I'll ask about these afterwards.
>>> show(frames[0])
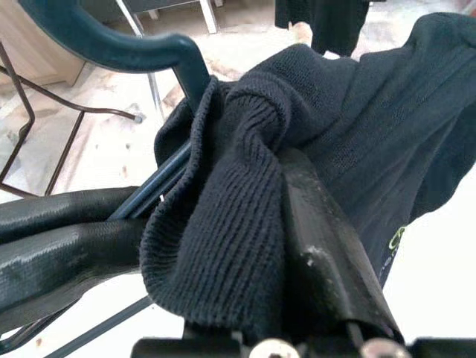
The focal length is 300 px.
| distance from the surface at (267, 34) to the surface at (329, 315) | 133 cm |
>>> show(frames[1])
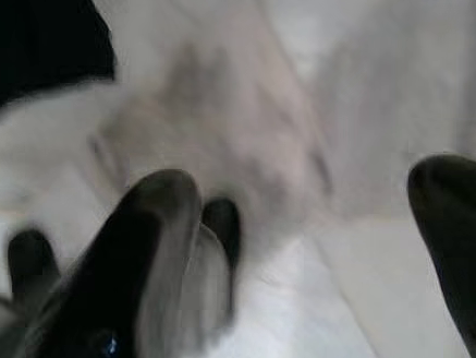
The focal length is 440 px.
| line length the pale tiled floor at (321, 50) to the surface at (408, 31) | 11 cm |
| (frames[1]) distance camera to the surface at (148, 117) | 56 cm |
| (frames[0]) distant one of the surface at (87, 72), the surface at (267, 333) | the surface at (87, 72) |
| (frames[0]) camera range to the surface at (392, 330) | 6 cm |
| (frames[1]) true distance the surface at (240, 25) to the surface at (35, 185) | 34 cm |
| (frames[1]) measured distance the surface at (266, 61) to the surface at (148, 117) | 17 cm |
